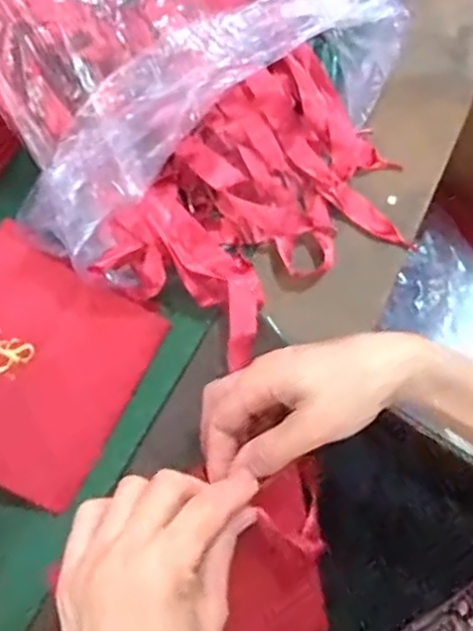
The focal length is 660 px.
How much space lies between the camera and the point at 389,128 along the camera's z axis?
20.92 inches

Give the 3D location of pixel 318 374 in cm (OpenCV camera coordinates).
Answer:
(4.9, 3.0, 39.2)

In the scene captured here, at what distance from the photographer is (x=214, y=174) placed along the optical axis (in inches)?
18.33

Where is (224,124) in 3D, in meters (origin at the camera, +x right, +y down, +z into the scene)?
(-0.009, -0.140, 0.462)

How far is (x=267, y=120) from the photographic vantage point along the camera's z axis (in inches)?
18.37

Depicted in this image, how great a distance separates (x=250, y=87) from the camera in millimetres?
455

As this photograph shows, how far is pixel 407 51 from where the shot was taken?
0.511m

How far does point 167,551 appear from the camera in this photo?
0.330 meters

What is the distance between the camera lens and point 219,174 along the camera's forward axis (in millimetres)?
466

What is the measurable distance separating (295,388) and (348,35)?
0.268 m

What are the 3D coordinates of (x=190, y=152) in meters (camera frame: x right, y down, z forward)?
(-0.032, -0.118, 0.457)

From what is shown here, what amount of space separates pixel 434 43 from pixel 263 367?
0.317 metres

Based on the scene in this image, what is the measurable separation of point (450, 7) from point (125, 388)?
0.408 metres

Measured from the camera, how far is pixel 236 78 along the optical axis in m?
0.417

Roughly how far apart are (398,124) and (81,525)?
1.221ft

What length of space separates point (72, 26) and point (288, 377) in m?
0.267

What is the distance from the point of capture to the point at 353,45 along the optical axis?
18.60 inches
